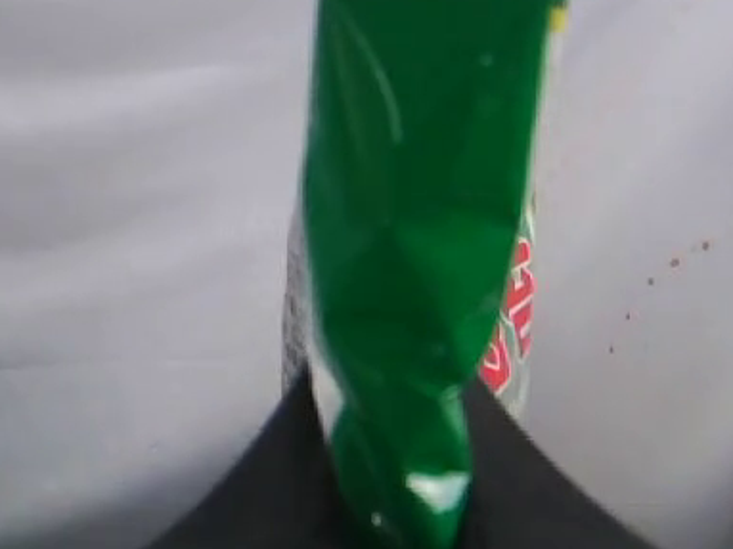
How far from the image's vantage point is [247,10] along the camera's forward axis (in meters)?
0.630

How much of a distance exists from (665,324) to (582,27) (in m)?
0.250

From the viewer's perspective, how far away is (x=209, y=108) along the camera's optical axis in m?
0.669

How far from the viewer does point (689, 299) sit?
73.2 cm

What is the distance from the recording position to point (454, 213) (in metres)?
0.076

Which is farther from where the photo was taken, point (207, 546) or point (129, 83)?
point (129, 83)

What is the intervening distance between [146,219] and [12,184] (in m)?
0.098

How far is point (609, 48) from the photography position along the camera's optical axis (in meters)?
0.643

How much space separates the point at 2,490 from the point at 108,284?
20.3cm

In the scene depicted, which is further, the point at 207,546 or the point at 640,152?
the point at 640,152

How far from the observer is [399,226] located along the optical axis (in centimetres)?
7.6

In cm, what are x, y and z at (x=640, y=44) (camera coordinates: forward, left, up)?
(64.1, -18.9, 15.9)

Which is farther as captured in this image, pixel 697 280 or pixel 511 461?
pixel 697 280

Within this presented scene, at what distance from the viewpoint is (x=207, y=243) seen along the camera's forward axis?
0.719m

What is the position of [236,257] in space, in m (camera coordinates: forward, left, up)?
(0.723, 0.100, 0.013)

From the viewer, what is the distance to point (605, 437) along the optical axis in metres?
0.794

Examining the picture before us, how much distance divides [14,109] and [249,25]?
0.181 metres

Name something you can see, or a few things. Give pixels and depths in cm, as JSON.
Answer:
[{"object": "green seaweed snack bag", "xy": [429, 153], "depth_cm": 7.4}]
